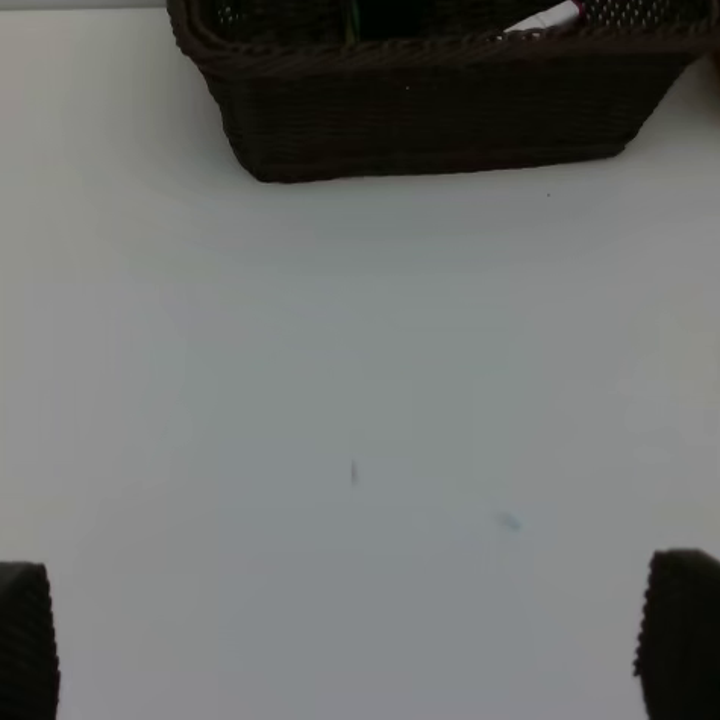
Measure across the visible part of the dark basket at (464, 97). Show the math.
True span: about 24.9 cm
Edge pixels: (209, 87), (669, 87)
Apparent span = 669 - 209 = 460 px
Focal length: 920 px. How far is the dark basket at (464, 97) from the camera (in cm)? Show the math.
Depth = focal length * true span / apparent span = 920 * 24.9 / 460 = 49.8 cm
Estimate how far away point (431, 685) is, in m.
0.376
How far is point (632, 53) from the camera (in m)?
0.466
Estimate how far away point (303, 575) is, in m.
0.400
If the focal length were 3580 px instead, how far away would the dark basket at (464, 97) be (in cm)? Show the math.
Depth = focal length * true span / apparent span = 3580 * 24.9 / 460 = 193.8 cm
